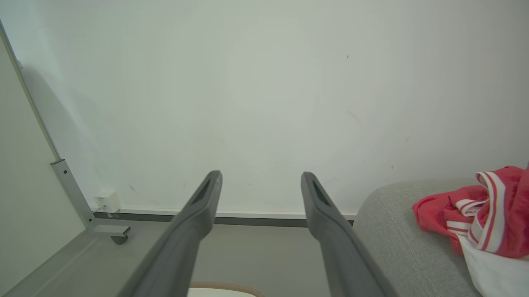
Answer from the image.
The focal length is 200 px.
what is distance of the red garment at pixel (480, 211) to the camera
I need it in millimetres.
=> about 229 millimetres
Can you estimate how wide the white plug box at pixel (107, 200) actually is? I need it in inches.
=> about 3.8 inches
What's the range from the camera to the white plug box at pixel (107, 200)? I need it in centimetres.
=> about 88.9 centimetres
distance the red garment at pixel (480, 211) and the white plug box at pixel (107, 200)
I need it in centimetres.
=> about 116.6 centimetres
